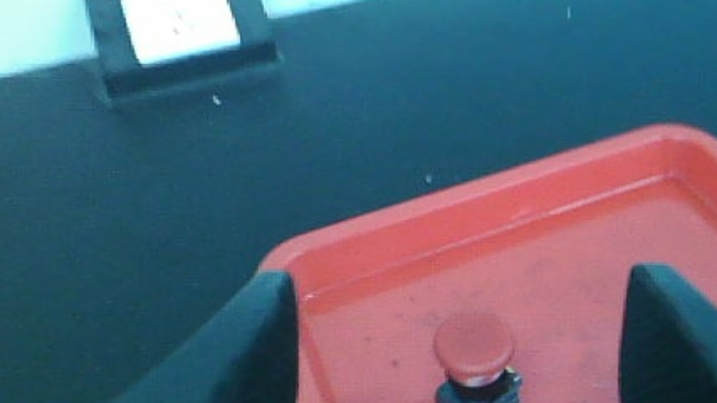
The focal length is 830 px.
<question>Does the right side of the frame lie nearer to the red tray located at (536, 244) than the left side does?</question>
<answer>yes</answer>
<question>Poking the red button located at (472, 341) so it moves toward the image's vertical centre line: right or left side?</question>
<answer>right</answer>
<question>Panning which way, left or right, would carry the red button located at (472, 341) out of view before it ever reaches the centre?</question>
<answer>left</answer>
<question>To tow the red tray located at (536, 244) toward the nearer side edge of the picture, do you pull it right?</question>
<answer>yes</answer>
